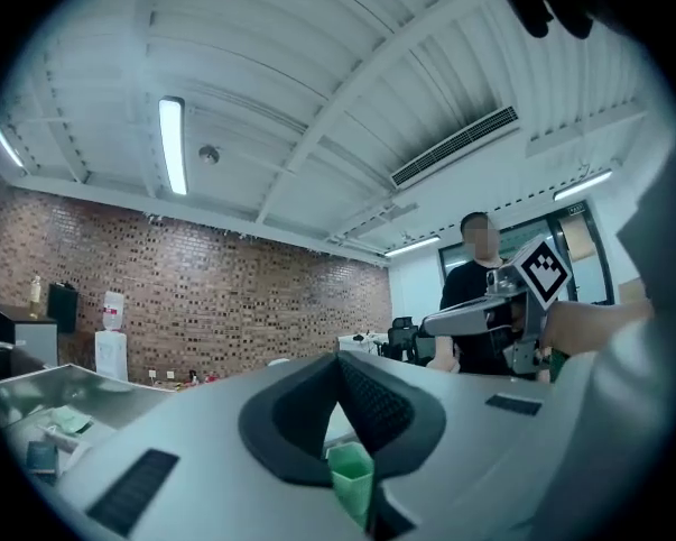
Next: the spot at pixel (335, 275) or the spot at pixel (362, 135), which is closer to the camera?
the spot at pixel (362, 135)
From this vantage point, how far off is the spot at pixel (205, 273)?
2.69 m
Estimate depth: the spot at pixel (241, 367).
2.75 m
